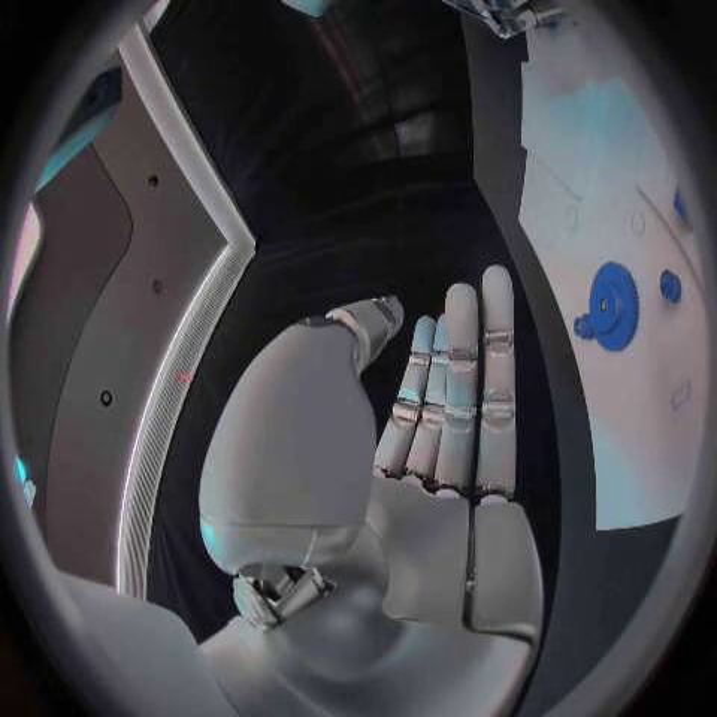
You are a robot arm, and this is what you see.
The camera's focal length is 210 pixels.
pixel (227, 224) depth value: 133 cm
sensor-to-pixel (241, 235) distance: 141 cm
Distance (pixel (241, 235), pixel (187, 335)): 80 cm
distance pixel (227, 224) to pixel (202, 247): 27 cm
depth to pixel (202, 247): 119 cm
pixel (202, 251) distance to camera: 119 cm
